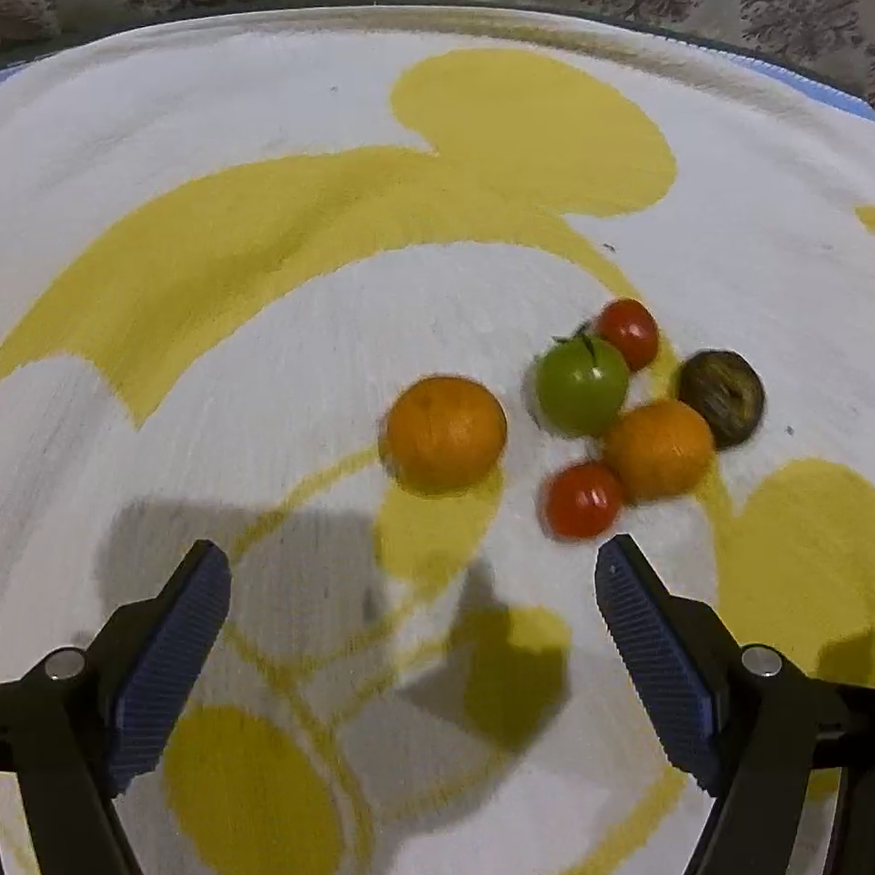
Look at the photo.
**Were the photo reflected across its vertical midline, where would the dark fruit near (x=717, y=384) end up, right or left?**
left

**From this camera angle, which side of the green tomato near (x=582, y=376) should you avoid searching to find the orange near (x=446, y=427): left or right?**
right

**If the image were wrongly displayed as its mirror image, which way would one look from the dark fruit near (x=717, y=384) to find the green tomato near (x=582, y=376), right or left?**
right

